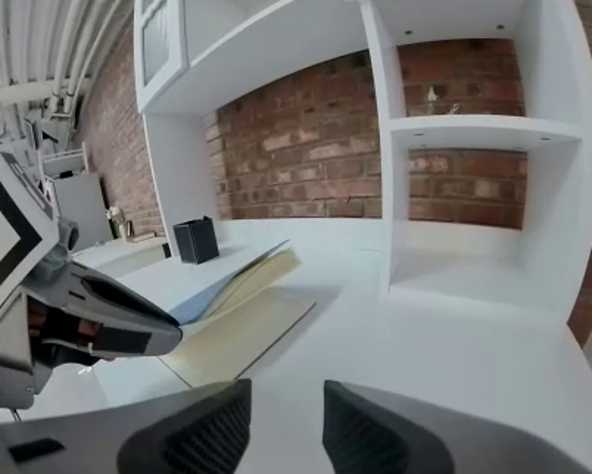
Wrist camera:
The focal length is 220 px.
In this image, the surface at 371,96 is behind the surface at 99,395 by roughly 38.3 cm.
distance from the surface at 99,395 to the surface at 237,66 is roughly 71.1 cm
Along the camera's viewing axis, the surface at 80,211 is 179.3 cm out.
